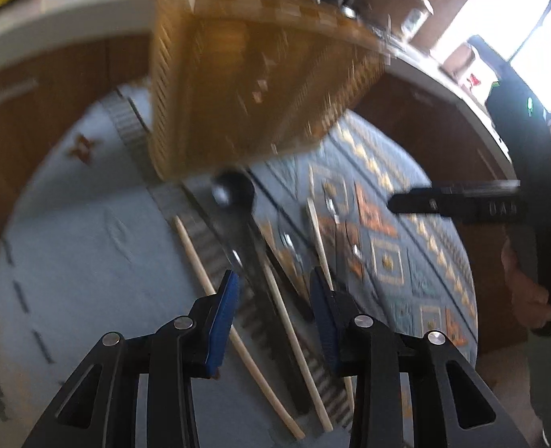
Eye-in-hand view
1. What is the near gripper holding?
The near gripper isn't holding anything.
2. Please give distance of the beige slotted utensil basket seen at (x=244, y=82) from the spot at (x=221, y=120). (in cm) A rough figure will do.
About 3 cm apart.
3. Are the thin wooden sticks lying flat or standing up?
The thin wooden sticks are lying flat.
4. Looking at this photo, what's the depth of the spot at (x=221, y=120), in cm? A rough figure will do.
The camera is 15 cm from the spot at (x=221, y=120).
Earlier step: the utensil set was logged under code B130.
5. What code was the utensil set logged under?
B130
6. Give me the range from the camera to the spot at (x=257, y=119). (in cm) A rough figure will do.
Roughly 17 cm from the viewpoint.
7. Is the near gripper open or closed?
Open
